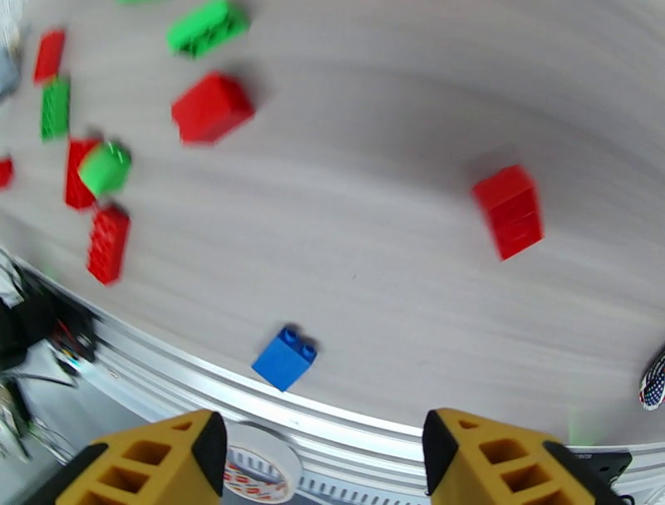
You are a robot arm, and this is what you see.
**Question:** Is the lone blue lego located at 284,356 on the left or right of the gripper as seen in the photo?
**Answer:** left

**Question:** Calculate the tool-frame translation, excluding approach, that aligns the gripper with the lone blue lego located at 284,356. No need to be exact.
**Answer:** 3 centimetres left / 8 centimetres down

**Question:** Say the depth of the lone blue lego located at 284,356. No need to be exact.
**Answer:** 23 centimetres

